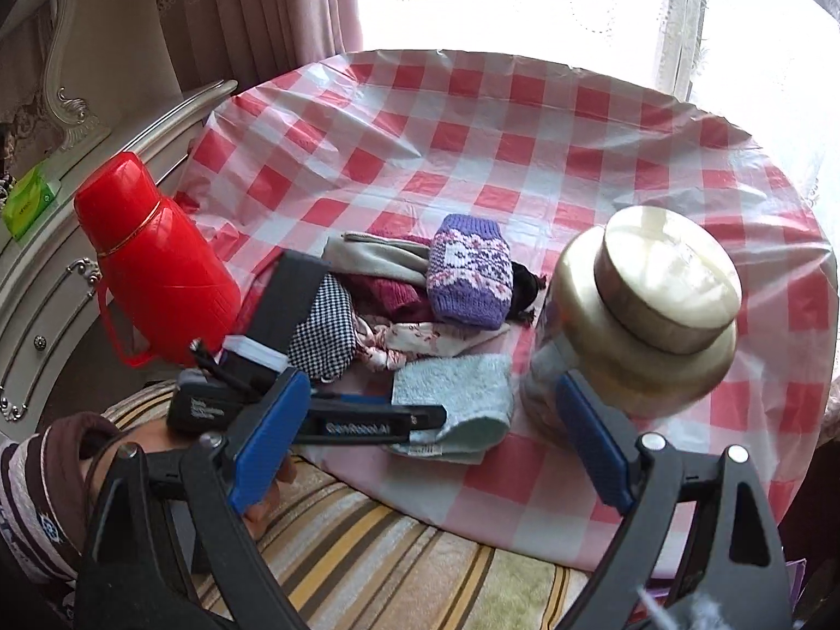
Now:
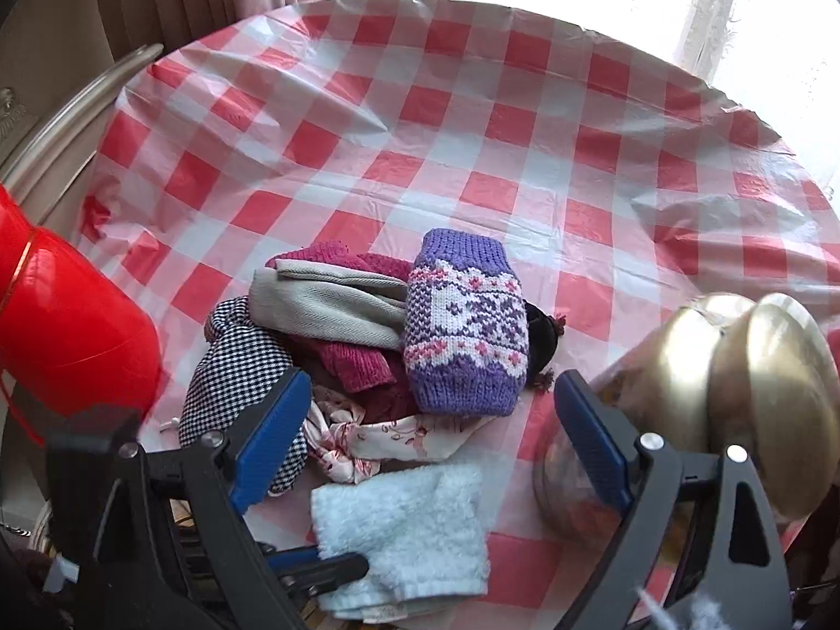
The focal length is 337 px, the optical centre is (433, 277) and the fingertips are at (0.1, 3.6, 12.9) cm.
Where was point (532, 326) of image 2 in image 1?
[516, 274]
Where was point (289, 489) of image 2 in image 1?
[338, 376]
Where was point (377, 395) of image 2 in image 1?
[406, 317]
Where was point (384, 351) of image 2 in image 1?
[414, 285]
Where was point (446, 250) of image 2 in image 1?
[457, 224]
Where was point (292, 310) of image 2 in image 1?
[353, 258]
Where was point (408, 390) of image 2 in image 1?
[428, 306]
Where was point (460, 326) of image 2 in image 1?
[463, 264]
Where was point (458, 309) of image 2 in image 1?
[462, 255]
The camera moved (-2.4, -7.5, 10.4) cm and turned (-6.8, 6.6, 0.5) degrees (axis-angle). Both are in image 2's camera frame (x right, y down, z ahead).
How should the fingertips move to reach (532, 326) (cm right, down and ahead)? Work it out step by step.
Match in image 1: (516, 274)
Lens distortion: small
With the camera's turn undone = (516, 274) rotated by (6.8, -6.6, -0.5) degrees = (476, 234)
Parallax in y = 234 - 326 = -92 px
Pixels from centre = 234 - 277 = -43 px
Depth = (focal length * move down - pixels from centre * move ahead) / parallax = (337 * (-7.5) - (-43) * 10.4) / (-92) = (-2527.5 - (-447.2)) / (-92) = -2080.3 / (-92) = 22.6 cm
Right of the camera ≈ 6.9 cm
Down from the camera ≈ 3.4 cm
Offset = (right, down, depth) - fingertips = (6.9, 3.4, 22.6) - (0.1, 3.6, 12.9) = (6.8, -0.2, 9.7) cm
Between the fingers? no
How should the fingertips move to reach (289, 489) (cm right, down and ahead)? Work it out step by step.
Match in image 1: (338, 376)
Lens distortion: too large to triangulate
Estimated depth ≈ 18.1 cm
Right of the camera ≈ -9.9 cm
Down from the camera ≈ 14.5 cm
Offset = (right, down, depth) - fingertips = (-9.9, 14.5, 18.1) - (0.1, 3.6, 12.9) = (-10.0, 10.9, 5.2) cm
Between the fingers? no
